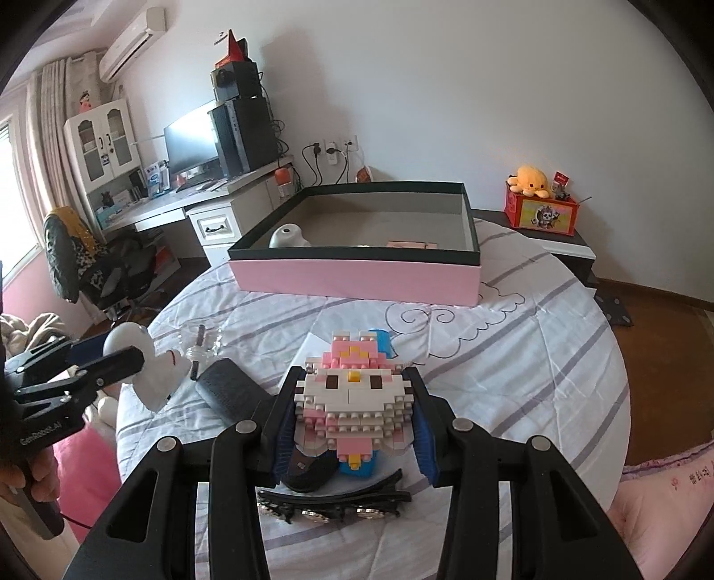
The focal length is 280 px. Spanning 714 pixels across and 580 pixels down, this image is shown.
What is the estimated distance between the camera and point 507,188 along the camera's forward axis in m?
1.04

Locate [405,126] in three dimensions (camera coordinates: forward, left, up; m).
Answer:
(1.044, -0.246, 0.818)

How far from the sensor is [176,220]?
1.08m

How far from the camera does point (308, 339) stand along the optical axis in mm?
195

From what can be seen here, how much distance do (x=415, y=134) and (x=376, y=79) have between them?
0.32 meters

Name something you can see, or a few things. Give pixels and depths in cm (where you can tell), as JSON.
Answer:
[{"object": "small glass bottle", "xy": [202, 345]}, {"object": "black hair clip", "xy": [334, 501], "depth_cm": 12.5}]

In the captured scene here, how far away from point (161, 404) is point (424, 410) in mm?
173

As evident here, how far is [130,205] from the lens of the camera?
1.46m

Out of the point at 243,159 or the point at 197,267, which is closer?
the point at 243,159

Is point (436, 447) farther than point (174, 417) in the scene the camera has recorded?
No

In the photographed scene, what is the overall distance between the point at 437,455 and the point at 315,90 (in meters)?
1.46

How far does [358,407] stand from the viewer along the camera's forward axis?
86 mm

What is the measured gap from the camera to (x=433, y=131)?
1024mm

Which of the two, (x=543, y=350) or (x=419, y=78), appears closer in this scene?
(x=543, y=350)

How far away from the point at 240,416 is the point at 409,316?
0.552ft

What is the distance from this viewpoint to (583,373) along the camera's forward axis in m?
0.16

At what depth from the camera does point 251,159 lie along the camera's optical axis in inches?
41.78

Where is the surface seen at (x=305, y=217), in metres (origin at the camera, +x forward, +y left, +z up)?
(0.455, 0.080, 0.152)
